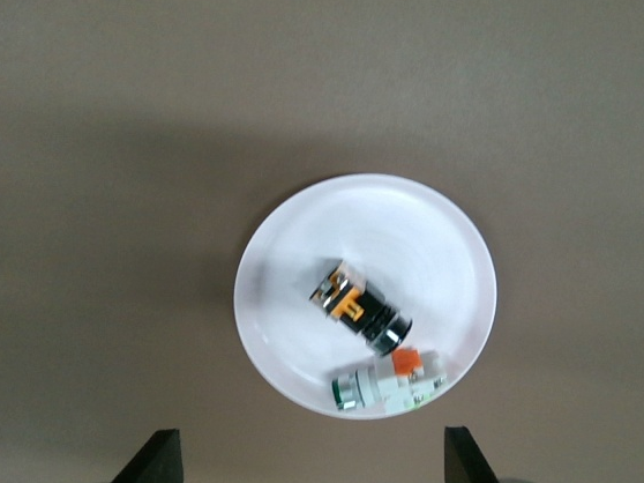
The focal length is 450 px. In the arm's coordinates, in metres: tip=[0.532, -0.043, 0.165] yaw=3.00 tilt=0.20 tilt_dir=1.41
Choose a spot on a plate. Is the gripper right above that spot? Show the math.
Plate: pixel (402, 233)
Going straight down, the gripper lands at: (323, 299)
Offset right in the image ≈ 0.054 m
Offset up in the image ≈ 0.037 m
Image right, in the arm's axes = (cos(yaw), sin(yaw)) = (cos(3.00), sin(3.00)) = (-0.990, 0.141)
Image up, in the arm's axes = (-sin(yaw), cos(yaw)) = (-0.141, -0.990)
Move = offset right × image right + offset up × image up = 0.054 × (-0.990, 0.141) + 0.037 × (-0.141, -0.990) = (-0.059, -0.029) m
Target = tip + move = (0.532, -0.043) + (-0.059, -0.029) = (0.473, -0.072) m
Distance to move = √((-0.059)² + (-0.029)²) = 0.066 m
Lined up (within 0.02 m)? 0.066 ≥ 0.02, so no
